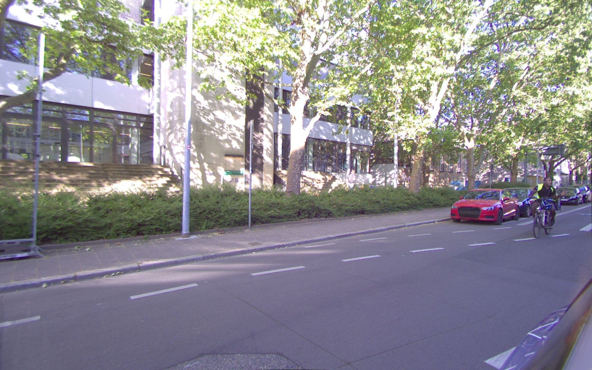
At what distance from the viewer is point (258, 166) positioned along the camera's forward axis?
63.0 ft

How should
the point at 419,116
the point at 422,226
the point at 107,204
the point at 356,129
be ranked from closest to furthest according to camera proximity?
1. the point at 107,204
2. the point at 422,226
3. the point at 419,116
4. the point at 356,129

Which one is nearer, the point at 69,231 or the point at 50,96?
the point at 69,231

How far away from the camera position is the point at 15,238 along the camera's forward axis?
6.07 meters

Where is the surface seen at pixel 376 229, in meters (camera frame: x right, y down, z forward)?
(2.85, 1.54, 10.28)

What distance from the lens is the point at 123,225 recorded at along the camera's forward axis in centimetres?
732

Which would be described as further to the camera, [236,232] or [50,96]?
[50,96]

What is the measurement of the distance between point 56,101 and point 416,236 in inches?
747

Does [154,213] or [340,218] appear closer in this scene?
[154,213]

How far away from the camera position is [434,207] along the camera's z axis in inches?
672

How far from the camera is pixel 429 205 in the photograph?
663 inches

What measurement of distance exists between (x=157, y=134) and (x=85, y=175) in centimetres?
422

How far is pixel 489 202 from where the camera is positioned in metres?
12.1

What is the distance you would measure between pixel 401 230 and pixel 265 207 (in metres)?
4.63

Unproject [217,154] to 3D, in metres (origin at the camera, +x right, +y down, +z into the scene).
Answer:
(-4.23, -1.47, 17.39)

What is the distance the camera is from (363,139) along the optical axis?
33.7 metres

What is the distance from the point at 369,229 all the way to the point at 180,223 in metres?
5.87

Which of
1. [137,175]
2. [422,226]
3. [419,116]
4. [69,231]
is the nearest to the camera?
[69,231]

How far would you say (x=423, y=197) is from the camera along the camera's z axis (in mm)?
16549

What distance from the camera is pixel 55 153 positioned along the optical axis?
16782 millimetres

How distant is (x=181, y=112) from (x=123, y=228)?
10.5 meters

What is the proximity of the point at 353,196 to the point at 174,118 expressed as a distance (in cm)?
1029

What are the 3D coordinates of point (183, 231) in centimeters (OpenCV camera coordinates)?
(-280, 125, 792)
